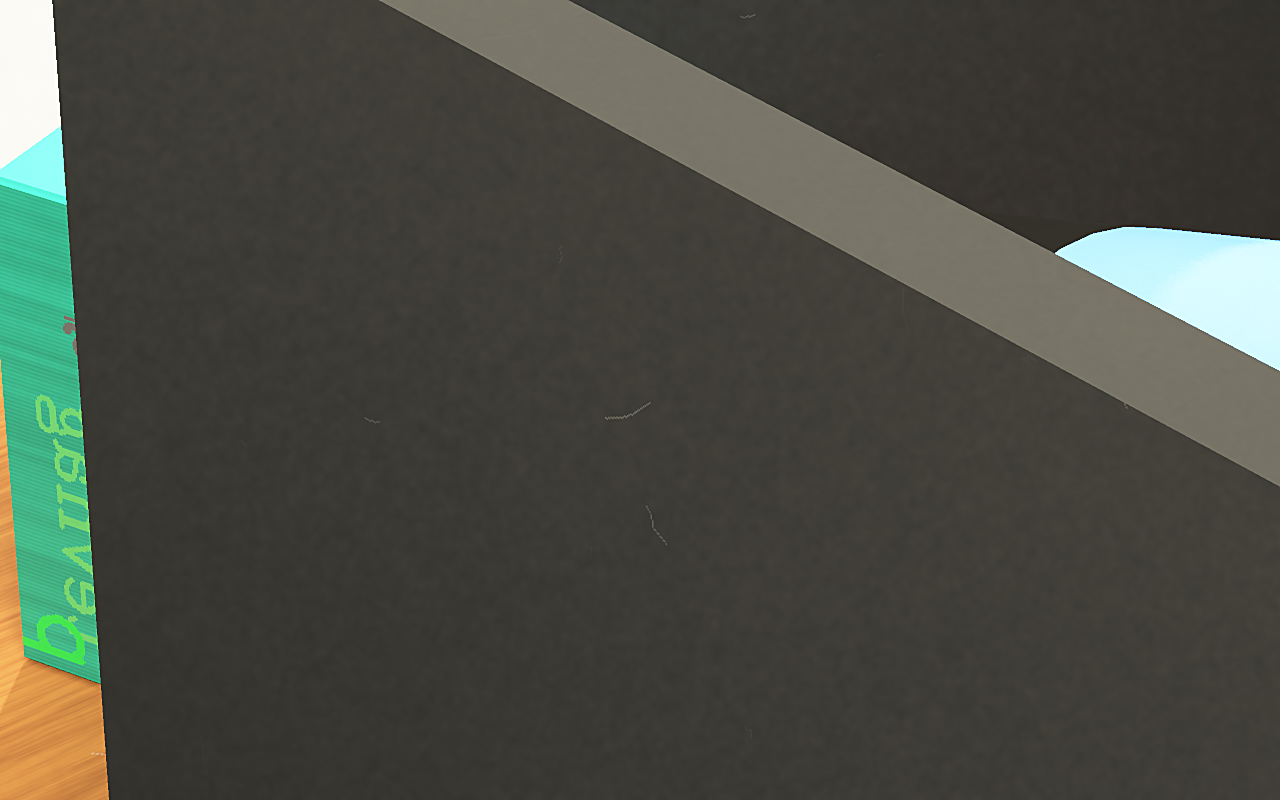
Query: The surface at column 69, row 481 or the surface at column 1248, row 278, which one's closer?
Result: Out of the surface at column 1248, row 278 and the surface at column 69, row 481, closest to the camera is the surface at column 1248, row 278.
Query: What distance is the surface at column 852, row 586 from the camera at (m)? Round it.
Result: Along the camera's viewing axis, the surface at column 852, row 586 is 0.46 metres out.
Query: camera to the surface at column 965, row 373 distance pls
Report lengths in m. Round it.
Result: The surface at column 965, row 373 appears at a camera distance of 0.43 metres.
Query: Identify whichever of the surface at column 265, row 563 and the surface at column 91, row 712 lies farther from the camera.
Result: Between the surface at column 91, row 712 and the surface at column 265, row 563, the one that lies farther from the camera is the surface at column 91, row 712.
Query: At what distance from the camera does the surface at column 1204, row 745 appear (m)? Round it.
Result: From the lens, the surface at column 1204, row 745 is about 0.43 metres away.
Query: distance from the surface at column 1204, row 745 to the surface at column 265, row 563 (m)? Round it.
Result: The Euclidean distance from the surface at column 1204, row 745 to the surface at column 265, row 563 measures 0.14 metres.
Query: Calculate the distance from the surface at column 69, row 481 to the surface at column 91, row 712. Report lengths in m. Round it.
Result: As the crow flies, the surface at column 69, row 481 to the surface at column 91, row 712 is 0.04 metres.
